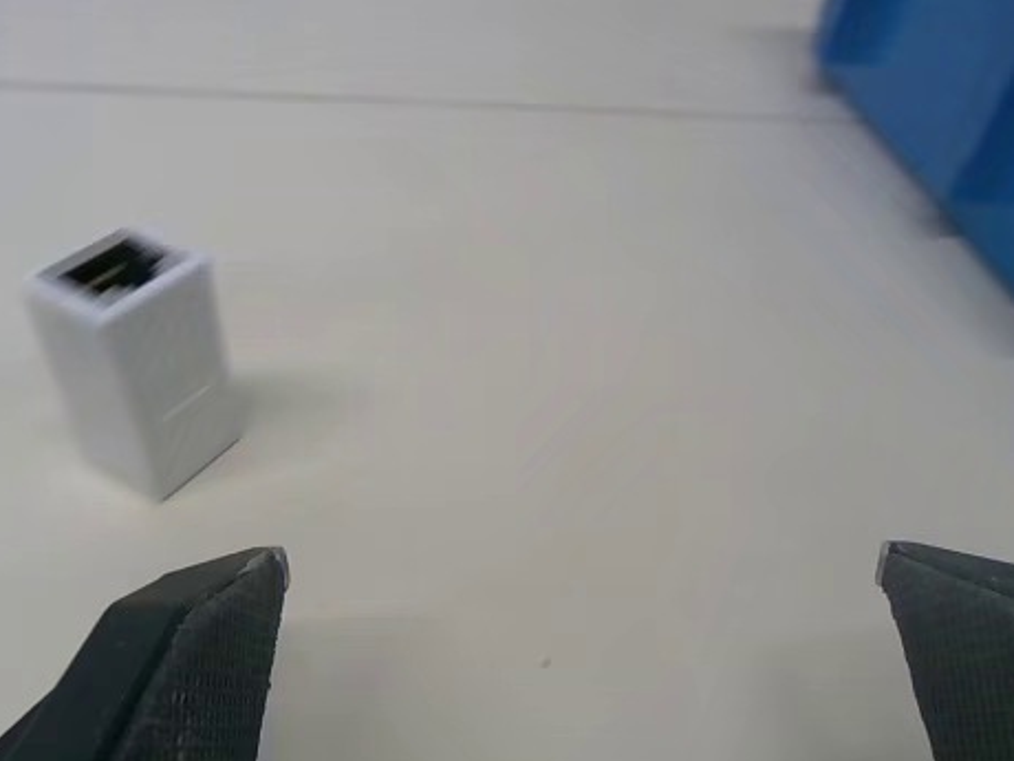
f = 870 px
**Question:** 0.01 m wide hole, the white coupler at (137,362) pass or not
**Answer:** nope

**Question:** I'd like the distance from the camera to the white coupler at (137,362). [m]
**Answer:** 0.128 m

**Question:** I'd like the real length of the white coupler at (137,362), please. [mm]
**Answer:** 40 mm

